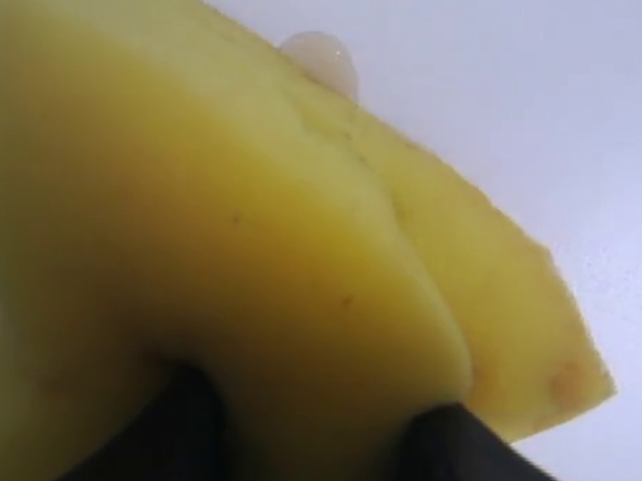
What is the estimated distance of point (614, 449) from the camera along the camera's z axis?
17.5cm

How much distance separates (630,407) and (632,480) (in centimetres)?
2.1

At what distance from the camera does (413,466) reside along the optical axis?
0.299 ft

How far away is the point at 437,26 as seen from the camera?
0.146 meters

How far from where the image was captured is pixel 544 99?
15.1 centimetres

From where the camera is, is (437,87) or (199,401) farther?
(437,87)

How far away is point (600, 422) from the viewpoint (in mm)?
173

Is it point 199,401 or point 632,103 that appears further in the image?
point 632,103

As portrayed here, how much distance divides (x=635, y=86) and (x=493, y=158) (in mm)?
32

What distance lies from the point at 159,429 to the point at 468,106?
3.84 inches

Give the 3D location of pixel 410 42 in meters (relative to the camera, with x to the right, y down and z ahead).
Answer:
(0.019, -0.041, 0.147)

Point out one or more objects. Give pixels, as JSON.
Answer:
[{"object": "yellow sponge", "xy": [202, 221]}, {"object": "spill", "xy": [325, 58]}]

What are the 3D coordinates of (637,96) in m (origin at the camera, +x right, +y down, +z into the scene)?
(0.067, -0.031, 0.151)

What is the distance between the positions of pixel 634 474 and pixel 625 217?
0.220ft

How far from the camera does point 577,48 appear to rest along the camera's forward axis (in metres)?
0.148

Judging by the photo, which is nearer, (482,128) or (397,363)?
(397,363)

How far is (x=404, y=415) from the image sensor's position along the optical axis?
98 mm

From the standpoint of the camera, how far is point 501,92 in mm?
150
